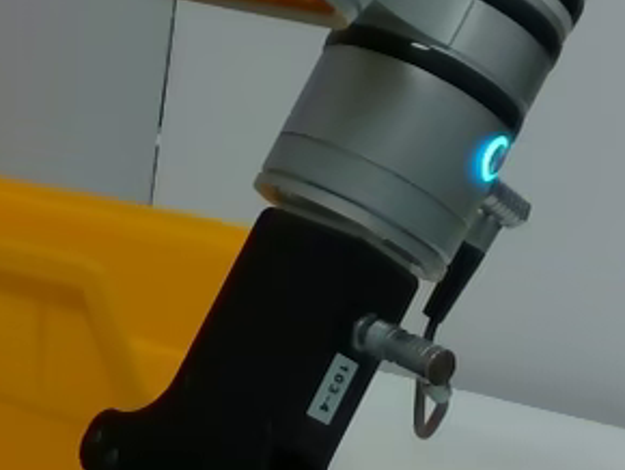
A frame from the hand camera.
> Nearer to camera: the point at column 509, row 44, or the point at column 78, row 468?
The point at column 509, row 44 is closest.
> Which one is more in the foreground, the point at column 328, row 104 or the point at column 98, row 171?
the point at column 328, row 104
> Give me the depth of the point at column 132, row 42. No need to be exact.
About 861mm.
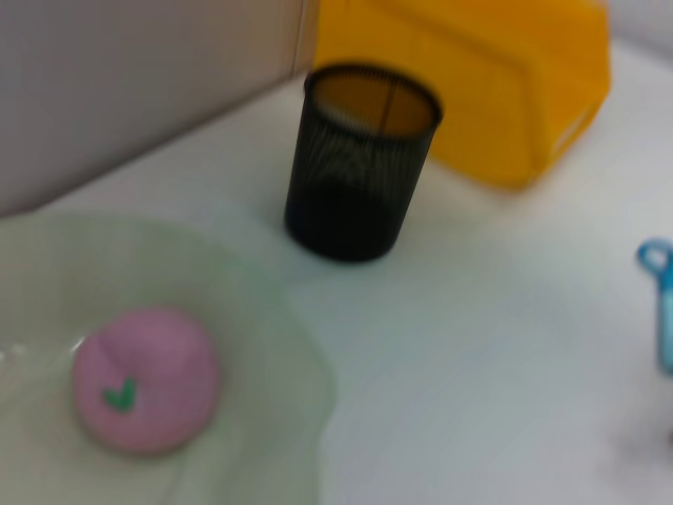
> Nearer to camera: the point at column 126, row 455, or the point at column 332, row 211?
The point at column 126, row 455 is closest.
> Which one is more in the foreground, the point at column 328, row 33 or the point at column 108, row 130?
the point at column 108, row 130
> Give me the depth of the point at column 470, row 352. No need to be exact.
About 380mm.
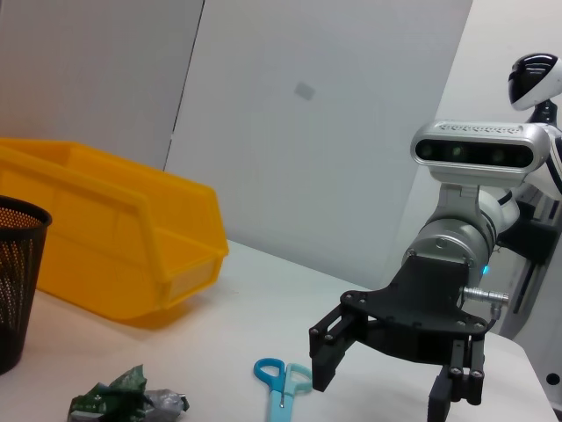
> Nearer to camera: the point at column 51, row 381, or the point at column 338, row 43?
The point at column 51, row 381 is closest.
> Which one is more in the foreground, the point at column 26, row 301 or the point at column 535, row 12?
the point at column 26, row 301
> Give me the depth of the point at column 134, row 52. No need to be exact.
About 724mm.
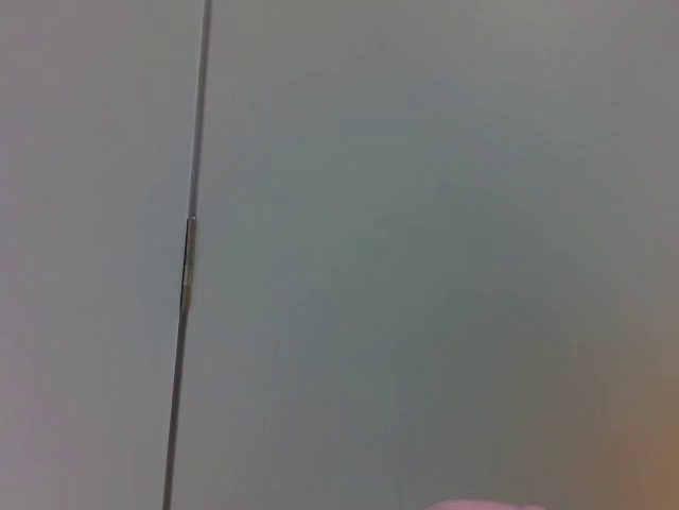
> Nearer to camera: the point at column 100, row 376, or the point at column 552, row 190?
The point at column 100, row 376 is closest.
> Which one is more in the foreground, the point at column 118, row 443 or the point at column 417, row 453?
the point at column 118, row 443
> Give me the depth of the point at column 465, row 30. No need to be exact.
About 342mm.
